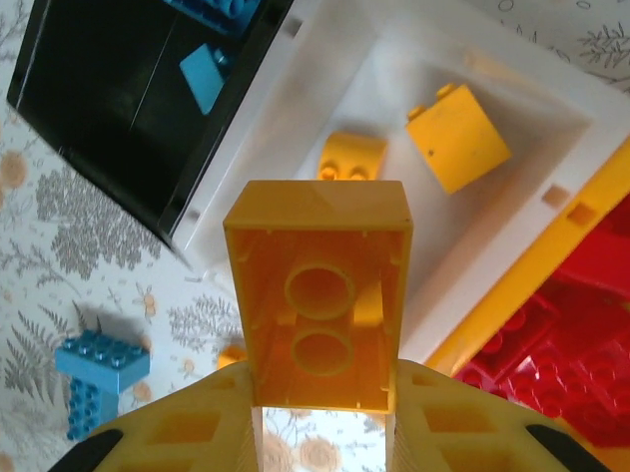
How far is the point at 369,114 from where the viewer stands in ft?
0.700

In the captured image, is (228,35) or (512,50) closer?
(512,50)

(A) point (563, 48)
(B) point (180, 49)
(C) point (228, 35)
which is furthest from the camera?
(B) point (180, 49)

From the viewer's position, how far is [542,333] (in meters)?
0.177

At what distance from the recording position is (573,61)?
0.182 m

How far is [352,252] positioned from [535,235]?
0.080 metres

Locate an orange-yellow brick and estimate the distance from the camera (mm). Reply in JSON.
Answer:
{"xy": [315, 306], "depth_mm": 86}

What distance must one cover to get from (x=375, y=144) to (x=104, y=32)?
15.9cm

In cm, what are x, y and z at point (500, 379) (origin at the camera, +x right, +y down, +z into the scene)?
(9.3, 7.2, 19.3)

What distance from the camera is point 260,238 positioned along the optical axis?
8.4cm

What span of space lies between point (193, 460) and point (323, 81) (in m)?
0.165

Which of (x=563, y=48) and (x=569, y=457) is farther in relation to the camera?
(x=563, y=48)

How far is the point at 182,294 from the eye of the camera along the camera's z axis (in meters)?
0.286

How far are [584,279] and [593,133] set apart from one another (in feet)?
0.174

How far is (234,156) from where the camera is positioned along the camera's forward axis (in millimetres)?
163

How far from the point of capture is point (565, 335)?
167 mm

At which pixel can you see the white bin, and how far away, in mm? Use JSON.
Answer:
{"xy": [296, 125], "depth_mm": 188}

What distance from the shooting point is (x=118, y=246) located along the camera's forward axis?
0.299 metres

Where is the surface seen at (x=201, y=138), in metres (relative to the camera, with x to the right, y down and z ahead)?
(-0.049, -0.042, 0.168)
